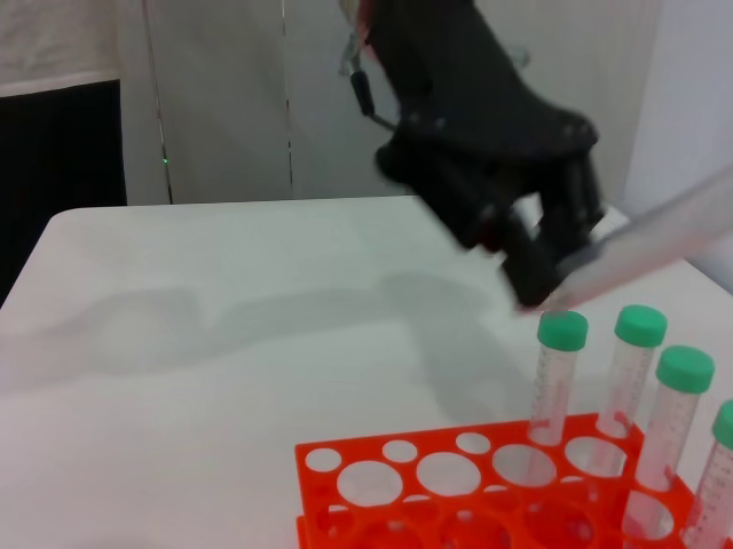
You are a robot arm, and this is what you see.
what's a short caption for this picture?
robot arm over a red tube rack
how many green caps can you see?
there are four green caps.
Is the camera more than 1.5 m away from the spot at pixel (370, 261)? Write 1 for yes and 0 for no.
0
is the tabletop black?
no, the tabletop is white.
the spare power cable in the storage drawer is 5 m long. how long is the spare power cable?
the spare power cable is 5 m long.
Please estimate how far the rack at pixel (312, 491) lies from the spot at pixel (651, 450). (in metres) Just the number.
0.174
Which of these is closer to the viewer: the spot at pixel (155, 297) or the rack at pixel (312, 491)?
rack at pixel (312, 491)
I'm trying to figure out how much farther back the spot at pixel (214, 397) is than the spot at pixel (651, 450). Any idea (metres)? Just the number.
0.173
